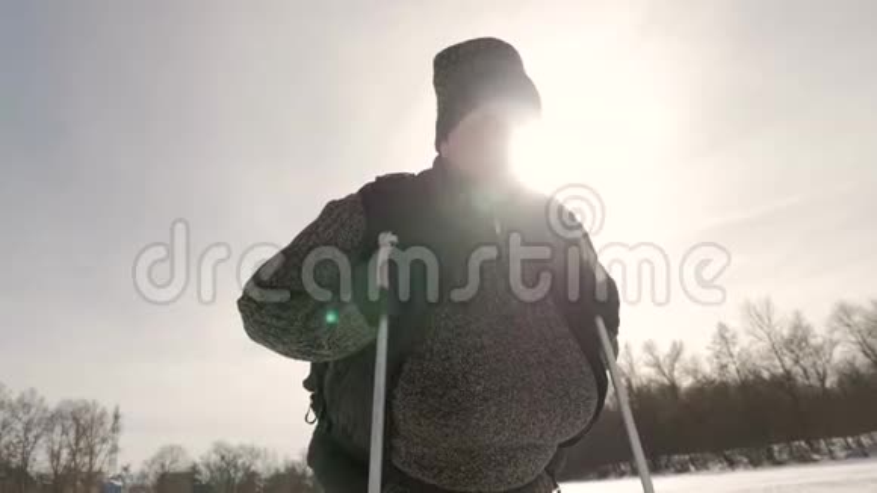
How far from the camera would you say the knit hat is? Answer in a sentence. The knit hat is at a depth of 1.24 m.
